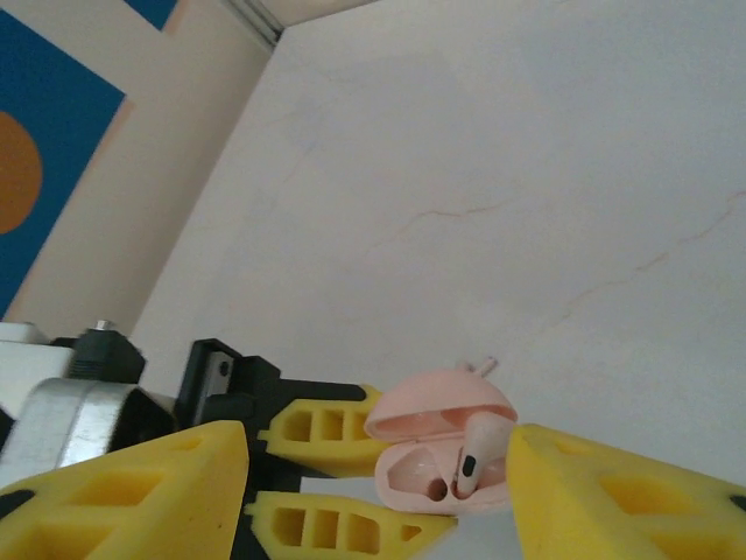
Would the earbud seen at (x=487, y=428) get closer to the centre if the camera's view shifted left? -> no
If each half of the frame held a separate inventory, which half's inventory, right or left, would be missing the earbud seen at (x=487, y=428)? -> left
